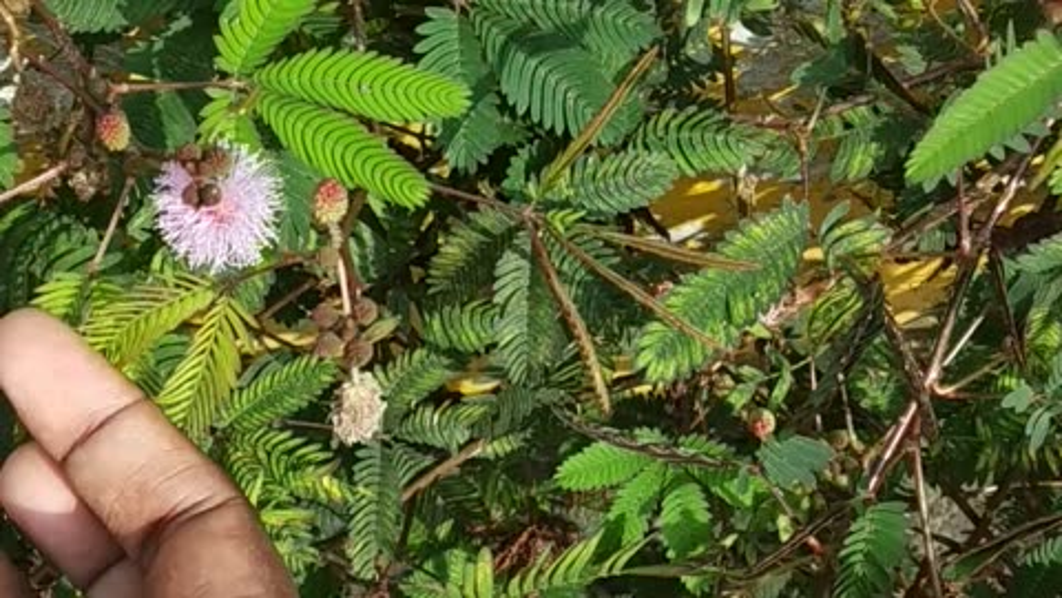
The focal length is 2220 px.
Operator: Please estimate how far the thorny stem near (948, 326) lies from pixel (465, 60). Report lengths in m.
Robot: Measured point to point, the thorny stem near (948, 326) and pixel (465, 60) are 0.098m apart.
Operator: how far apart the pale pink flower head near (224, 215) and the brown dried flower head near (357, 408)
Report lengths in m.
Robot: Taking depth into account, the pale pink flower head near (224, 215) and the brown dried flower head near (357, 408) are 0.042m apart.
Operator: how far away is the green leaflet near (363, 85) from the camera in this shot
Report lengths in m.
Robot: By my estimate, the green leaflet near (363, 85) is 0.349m from the camera.
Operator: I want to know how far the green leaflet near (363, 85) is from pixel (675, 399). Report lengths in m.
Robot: Between the green leaflet near (363, 85) and pixel (675, 399), the distance is 0.112m.
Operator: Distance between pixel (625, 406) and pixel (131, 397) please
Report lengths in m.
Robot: Between pixel (625, 406) and pixel (131, 397), the distance is 0.102m.
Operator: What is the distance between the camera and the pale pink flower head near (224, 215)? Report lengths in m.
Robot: In this image, the depth of the pale pink flower head near (224, 215) is roughly 0.350m.
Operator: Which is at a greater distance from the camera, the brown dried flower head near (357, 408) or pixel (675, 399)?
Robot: In this photo, of the brown dried flower head near (357, 408) and pixel (675, 399), the more distant one is pixel (675, 399).
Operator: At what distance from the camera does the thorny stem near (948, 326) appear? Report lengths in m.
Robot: Relative to the camera, the thorny stem near (948, 326) sits at a depth of 0.395m.
